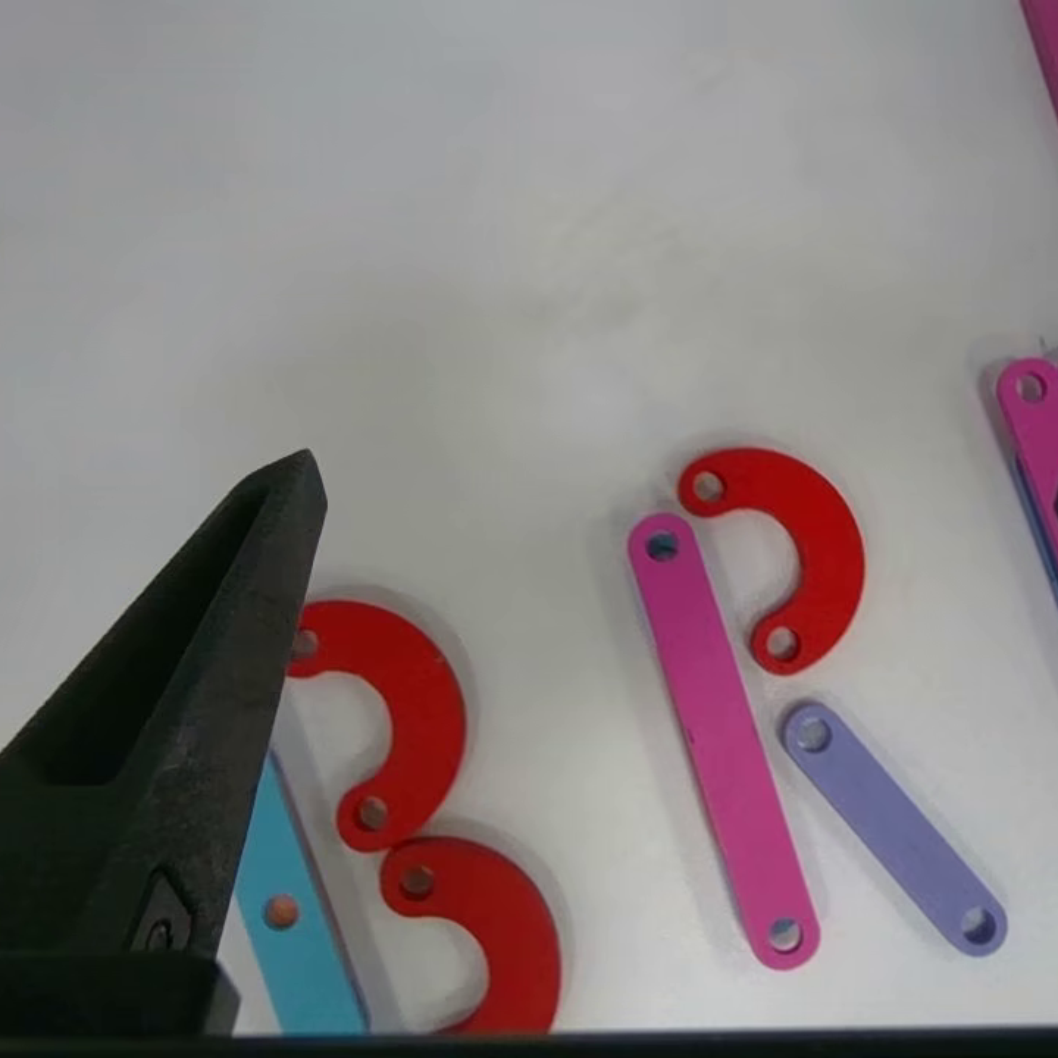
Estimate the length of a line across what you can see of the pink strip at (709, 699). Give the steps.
Actual size ≈ 13.1 cm
Edge pixels: (652, 515), (793, 967)
Size in pixels = √((793 - 652)² + (967 - 515)²) = 473 px
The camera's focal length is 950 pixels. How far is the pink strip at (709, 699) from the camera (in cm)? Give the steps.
Depth = focal length × actual size / size in pixels = 950 × 13.1 / 473 = 26.3 cm
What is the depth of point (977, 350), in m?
0.297
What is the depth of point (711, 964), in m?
0.267
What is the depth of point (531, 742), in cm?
27.2
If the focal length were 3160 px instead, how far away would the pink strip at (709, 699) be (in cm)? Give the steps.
Depth = focal length × actual size / size in pixels = 3160 × 13.1 / 473 = 87.5 cm
